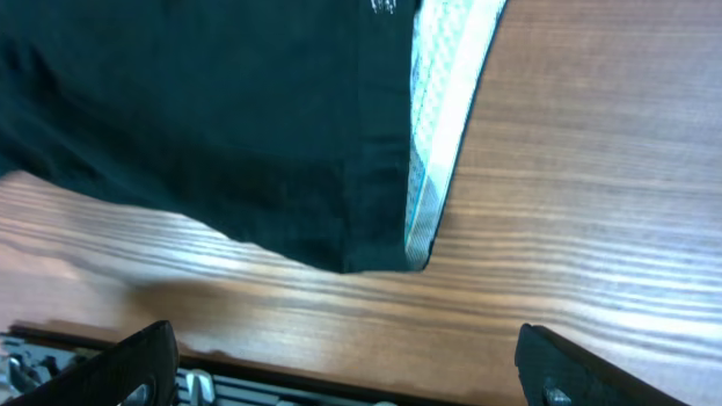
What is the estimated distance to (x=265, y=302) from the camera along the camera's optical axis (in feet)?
1.203

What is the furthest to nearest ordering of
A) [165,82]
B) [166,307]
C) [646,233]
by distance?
[166,307]
[165,82]
[646,233]

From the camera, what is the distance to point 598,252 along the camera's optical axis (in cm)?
28.4

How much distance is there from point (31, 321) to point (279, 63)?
0.465m

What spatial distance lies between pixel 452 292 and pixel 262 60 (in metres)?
0.243

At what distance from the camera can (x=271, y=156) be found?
307mm

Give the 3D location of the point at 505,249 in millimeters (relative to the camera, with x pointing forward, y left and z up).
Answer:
(299, -114, -37)

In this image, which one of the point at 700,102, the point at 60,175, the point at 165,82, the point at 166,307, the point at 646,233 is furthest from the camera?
the point at 166,307

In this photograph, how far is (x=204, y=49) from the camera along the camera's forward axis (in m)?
0.292

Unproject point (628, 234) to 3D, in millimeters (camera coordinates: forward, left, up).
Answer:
(276, -195, -23)

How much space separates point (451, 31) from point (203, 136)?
21.3cm

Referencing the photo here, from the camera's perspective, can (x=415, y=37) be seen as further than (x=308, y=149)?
No

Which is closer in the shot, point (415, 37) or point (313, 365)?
point (415, 37)

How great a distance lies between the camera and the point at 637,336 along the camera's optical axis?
302 mm

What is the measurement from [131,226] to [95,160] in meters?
0.073

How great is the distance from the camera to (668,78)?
0.781 ft

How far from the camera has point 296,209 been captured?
312mm

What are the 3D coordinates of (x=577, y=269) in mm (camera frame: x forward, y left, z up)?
(292, -168, -52)

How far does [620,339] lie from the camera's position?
1.002 ft

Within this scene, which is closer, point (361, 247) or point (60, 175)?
point (361, 247)

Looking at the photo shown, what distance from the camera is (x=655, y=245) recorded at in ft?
0.900

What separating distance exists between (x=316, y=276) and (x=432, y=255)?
0.351 ft

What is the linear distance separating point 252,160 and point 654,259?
1.044 feet
